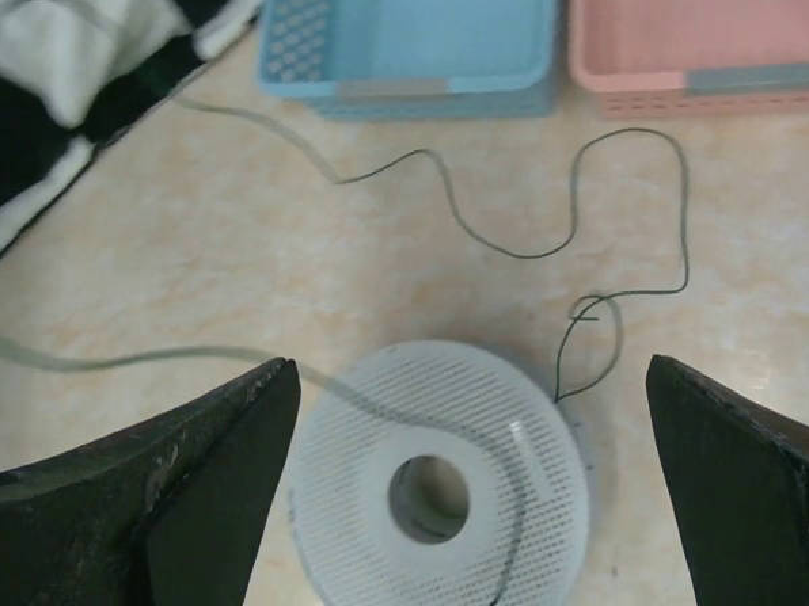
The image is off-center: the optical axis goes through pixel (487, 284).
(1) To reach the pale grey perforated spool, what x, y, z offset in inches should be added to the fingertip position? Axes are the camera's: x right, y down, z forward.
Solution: 0.1, 2.5, 8.4
